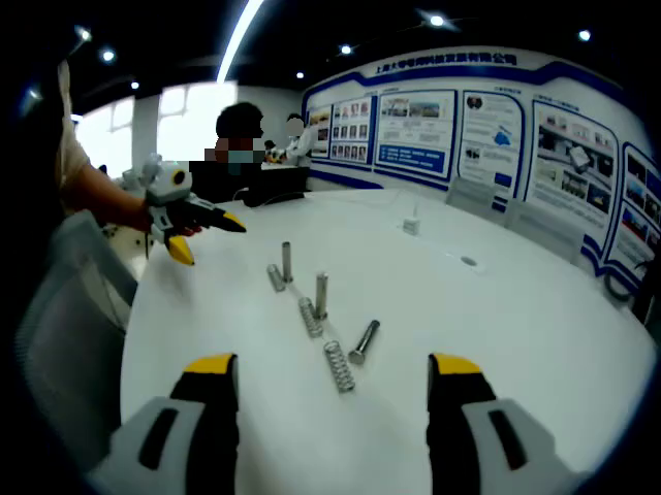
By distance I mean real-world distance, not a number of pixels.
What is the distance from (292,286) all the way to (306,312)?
65 mm

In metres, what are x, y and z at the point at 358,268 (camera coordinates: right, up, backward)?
(0.040, -0.023, -0.351)

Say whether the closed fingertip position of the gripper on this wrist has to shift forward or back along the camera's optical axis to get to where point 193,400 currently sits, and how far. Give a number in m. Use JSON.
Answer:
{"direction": "back", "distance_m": 0.074}

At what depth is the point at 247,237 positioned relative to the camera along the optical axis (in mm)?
436

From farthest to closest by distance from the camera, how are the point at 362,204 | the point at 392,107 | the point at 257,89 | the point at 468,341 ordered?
the point at 257,89
the point at 392,107
the point at 362,204
the point at 468,341

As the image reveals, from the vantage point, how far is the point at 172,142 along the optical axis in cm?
270.6

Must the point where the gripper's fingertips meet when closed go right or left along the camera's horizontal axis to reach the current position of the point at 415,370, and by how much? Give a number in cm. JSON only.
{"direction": "right", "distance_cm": 7.5}

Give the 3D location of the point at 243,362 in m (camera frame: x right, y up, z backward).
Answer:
(-0.086, -0.103, -0.175)

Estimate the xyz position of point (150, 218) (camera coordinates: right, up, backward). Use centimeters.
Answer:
(-25.7, 5.1, -22.0)

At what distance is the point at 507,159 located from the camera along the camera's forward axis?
4.392 feet

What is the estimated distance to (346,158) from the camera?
3.276m

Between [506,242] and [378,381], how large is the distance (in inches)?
26.75

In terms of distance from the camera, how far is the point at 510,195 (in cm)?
142.1

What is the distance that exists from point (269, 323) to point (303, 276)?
0.343 feet

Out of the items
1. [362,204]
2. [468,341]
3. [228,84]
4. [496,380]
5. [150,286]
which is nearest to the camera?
[496,380]

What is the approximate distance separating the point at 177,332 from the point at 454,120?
250.4 cm

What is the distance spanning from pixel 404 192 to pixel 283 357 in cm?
110.6

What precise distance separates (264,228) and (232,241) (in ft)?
0.318

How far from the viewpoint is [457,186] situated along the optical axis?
5.564 feet

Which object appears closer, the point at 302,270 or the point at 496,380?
the point at 496,380

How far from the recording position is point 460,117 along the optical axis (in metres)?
1.591

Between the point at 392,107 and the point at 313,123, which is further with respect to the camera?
the point at 313,123

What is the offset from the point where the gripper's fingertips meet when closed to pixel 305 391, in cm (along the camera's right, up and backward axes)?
(-2.9, -5.5, -3.2)

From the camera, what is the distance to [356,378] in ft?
0.564

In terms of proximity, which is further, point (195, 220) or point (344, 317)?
point (195, 220)

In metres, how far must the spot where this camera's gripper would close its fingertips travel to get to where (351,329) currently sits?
0.108

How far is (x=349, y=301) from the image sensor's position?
275 mm
